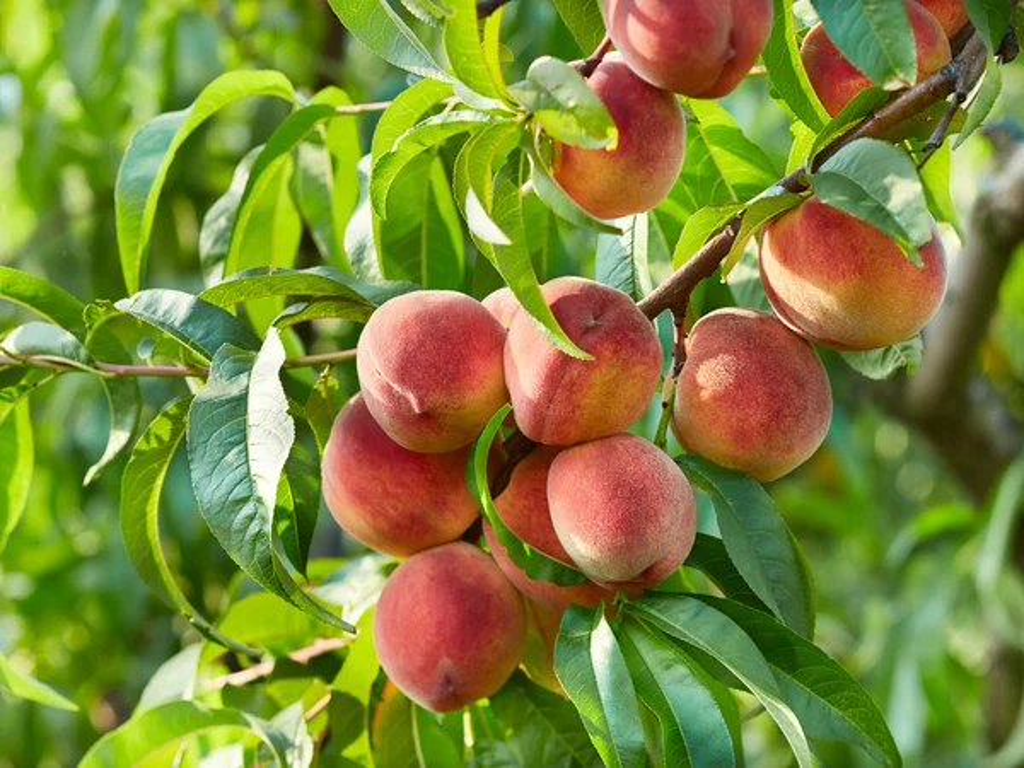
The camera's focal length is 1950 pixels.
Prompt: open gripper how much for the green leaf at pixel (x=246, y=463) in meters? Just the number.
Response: 0.036

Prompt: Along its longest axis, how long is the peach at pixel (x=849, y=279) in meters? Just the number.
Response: 0.071

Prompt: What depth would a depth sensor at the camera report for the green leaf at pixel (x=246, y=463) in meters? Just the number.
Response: 0.725

